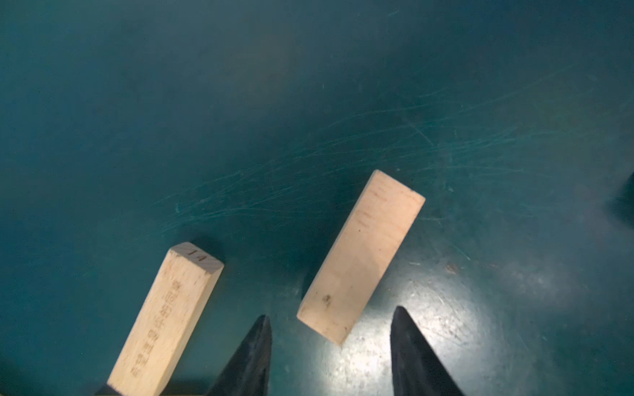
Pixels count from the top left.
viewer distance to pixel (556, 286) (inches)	4.5
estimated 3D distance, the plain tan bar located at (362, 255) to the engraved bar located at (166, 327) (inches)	4.1
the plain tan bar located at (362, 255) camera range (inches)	4.4
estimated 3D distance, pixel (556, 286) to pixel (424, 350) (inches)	3.5
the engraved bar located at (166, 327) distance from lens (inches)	4.9
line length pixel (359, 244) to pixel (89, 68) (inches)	7.0
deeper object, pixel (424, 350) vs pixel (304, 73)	pixel (304, 73)
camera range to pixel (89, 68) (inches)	5.5
